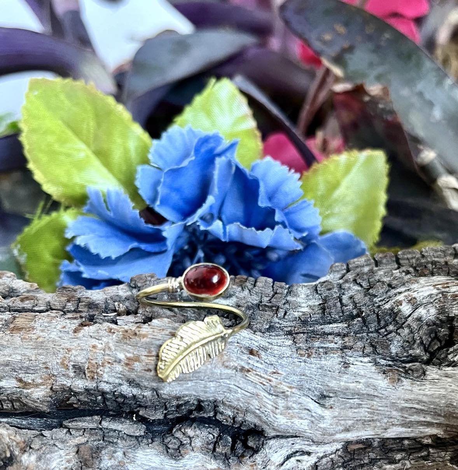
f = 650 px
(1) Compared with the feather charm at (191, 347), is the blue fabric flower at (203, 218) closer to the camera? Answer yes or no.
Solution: No.
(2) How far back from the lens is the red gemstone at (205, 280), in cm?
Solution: 12.5 centimetres.
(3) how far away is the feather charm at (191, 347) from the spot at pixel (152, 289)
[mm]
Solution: 15 millimetres.
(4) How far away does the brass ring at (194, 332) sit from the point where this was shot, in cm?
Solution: 11.6 centimetres.
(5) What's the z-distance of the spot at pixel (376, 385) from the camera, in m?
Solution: 0.115 metres.
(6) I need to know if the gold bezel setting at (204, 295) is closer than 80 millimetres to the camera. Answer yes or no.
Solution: No.
